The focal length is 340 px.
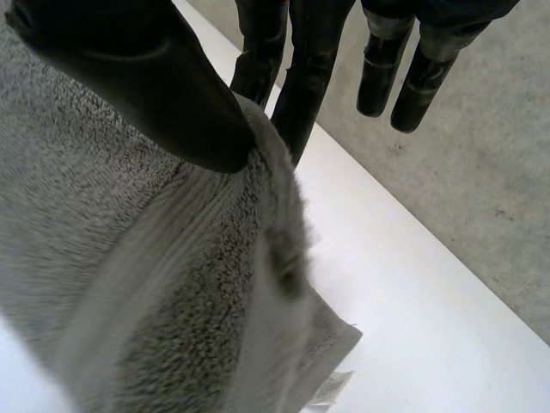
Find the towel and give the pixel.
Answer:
[130,257]

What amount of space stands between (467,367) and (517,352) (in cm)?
14.4

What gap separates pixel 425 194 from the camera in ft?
2.067

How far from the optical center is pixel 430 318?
1.476 ft

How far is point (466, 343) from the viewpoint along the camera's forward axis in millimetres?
450

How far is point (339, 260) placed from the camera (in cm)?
43.7

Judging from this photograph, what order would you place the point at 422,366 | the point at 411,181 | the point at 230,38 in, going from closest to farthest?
the point at 422,366 < the point at 411,181 < the point at 230,38

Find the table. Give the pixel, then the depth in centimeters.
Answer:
(412, 302), 45.5 centimeters

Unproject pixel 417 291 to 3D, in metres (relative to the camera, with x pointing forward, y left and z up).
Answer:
(0.477, -0.206, -0.124)

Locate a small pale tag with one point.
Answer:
(331, 389)

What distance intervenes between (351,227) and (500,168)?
0.280 m

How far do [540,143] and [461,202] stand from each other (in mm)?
145

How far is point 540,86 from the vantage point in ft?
1.650

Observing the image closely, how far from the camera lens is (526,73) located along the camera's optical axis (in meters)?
0.510

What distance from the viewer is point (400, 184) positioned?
2.156ft

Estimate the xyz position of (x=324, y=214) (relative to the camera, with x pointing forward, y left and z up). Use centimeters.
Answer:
(48.7, -7.5, -1.6)

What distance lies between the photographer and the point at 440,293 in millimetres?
501

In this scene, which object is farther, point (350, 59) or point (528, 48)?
point (350, 59)

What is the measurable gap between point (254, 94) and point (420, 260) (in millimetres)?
481

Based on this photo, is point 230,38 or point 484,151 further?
point 230,38
